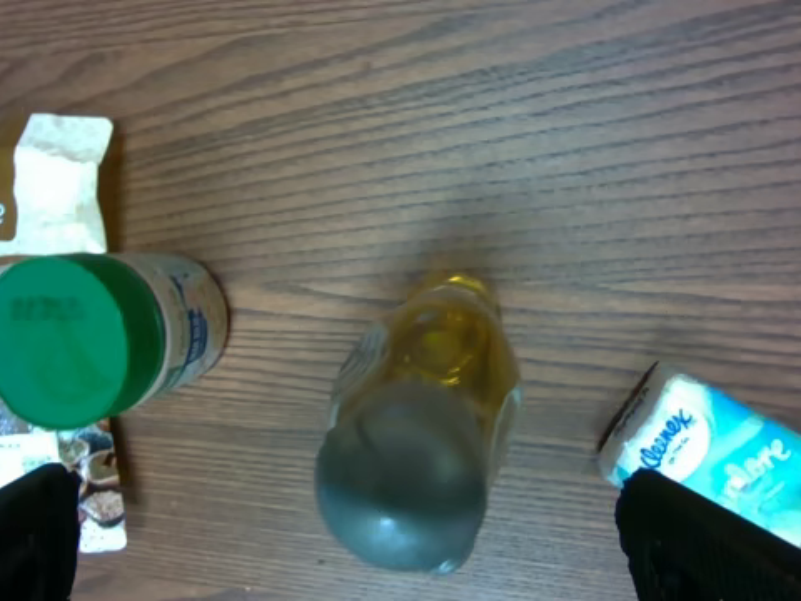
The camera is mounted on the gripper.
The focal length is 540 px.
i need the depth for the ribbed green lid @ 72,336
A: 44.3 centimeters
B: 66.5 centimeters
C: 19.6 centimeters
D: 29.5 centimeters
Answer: C
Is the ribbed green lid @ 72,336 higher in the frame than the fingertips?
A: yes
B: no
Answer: A
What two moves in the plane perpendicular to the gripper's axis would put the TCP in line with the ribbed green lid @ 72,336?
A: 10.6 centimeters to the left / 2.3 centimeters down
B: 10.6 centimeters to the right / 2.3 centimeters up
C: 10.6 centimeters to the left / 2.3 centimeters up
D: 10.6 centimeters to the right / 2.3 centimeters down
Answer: A
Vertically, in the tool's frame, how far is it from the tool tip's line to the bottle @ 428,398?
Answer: 1.1 centimeters up
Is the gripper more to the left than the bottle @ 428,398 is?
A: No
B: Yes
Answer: B
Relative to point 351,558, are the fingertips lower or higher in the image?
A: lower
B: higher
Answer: B
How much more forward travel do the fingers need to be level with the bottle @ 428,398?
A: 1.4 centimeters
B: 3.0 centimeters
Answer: A
